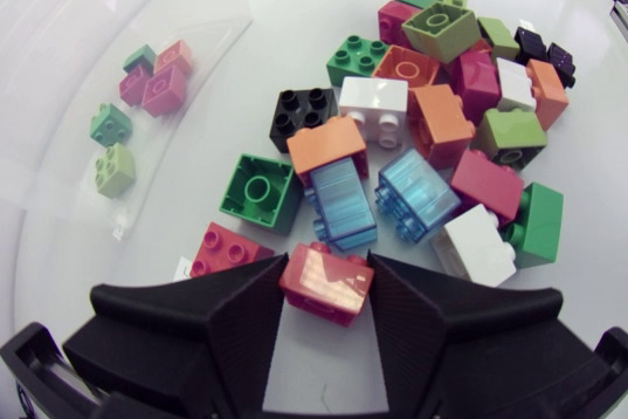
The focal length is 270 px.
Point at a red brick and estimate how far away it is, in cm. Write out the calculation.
Pixel: (328, 282)
Edges: (287, 266), (365, 297)
Span in the image = √((365 − 287)² + (297 − 266)²) = 84 px
Real span ≈ 3.0 cm
Depth = focal length × real span / span in the image = 270 × 3.0 / 84 = 9.6 cm
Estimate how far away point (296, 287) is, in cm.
8.9
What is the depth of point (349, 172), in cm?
10.7
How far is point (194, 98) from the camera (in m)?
0.19
